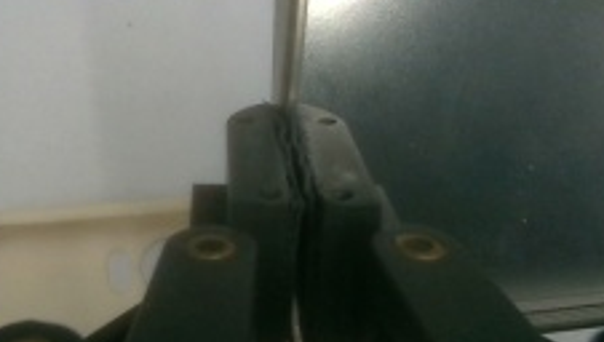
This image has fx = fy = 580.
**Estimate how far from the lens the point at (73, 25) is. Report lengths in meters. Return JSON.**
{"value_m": 0.181}

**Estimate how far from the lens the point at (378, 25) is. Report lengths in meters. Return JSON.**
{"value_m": 0.103}

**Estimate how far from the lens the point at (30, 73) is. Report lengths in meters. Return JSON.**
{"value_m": 0.173}

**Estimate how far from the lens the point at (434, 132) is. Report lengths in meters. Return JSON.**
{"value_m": 0.104}

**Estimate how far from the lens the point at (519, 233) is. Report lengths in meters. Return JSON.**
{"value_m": 0.113}

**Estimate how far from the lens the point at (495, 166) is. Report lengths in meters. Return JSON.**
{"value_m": 0.107}

